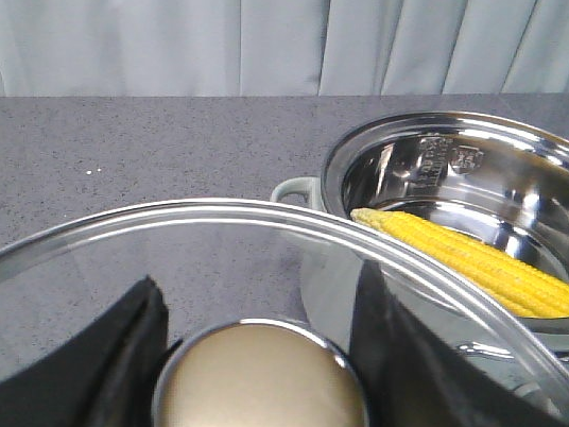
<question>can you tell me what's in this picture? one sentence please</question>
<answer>a gripper is holding a lid by its round knob over a grey speckled counter, next to an open pot with a ridged yellow thing in it.</answer>
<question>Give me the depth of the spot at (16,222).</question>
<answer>517 millimetres</answer>
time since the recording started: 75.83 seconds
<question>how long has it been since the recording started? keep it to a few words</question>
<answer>75.83 seconds</answer>
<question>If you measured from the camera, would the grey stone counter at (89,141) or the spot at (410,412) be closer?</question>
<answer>the spot at (410,412)</answer>
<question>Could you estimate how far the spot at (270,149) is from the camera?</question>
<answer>650 millimetres</answer>
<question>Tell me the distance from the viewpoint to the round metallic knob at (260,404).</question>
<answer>95 millimetres</answer>
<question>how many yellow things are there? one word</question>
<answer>one</answer>
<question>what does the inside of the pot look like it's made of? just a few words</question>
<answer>shiny metal, maybe stainless steel</answer>
